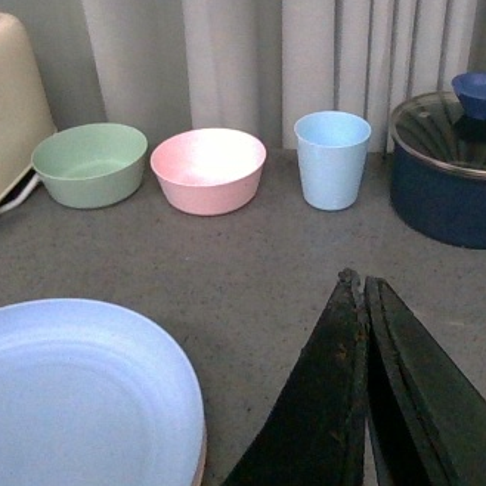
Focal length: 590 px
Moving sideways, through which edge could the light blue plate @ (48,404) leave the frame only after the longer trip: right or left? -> right
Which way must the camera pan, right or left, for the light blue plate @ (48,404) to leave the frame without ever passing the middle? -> right
